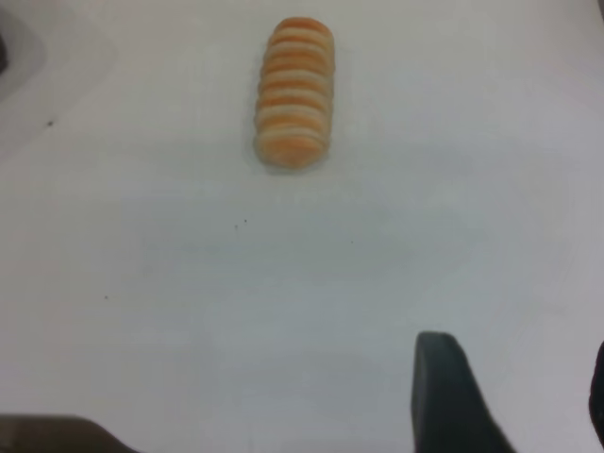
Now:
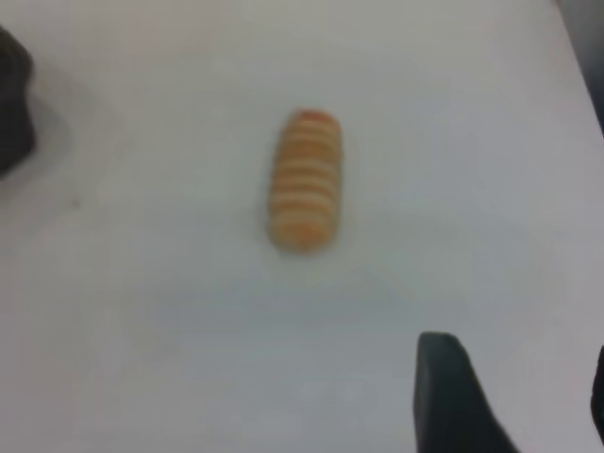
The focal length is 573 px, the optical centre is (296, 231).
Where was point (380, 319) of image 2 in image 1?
[374, 237]
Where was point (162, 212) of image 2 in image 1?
[144, 132]
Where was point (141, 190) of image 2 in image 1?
[120, 108]
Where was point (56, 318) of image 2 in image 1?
[37, 242]
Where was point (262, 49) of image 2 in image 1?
out of view
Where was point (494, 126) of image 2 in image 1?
[497, 33]
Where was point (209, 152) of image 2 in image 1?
[192, 67]
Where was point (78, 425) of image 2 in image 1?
[65, 348]
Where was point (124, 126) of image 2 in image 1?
[100, 41]
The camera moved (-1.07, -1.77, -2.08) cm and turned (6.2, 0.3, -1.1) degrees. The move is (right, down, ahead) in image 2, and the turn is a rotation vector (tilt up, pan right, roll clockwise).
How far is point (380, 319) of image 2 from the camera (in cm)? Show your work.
Same point in image 1: (374, 237)
Lens distortion: small
Without the rotation = (374, 237) rotated by (-6.2, -0.3, 1.1) degrees = (371, 301)
Disparity in y = 301 - 319 = -18 px
Pixels from centre = 301 - 231 = 70 px
Depth = (focal length * move down - pixels from centre * move ahead) / disparity = (573 * (-1.77) - 70 * (-2.08)) / (-18) = (-1014.21 - (-145.6)) / (-18) = -868.61 / (-18) = 48.3 cm
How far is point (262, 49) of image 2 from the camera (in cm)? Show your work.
Same point in image 1: out of view, so can't triangulate
Depth ≈ 64.4 cm
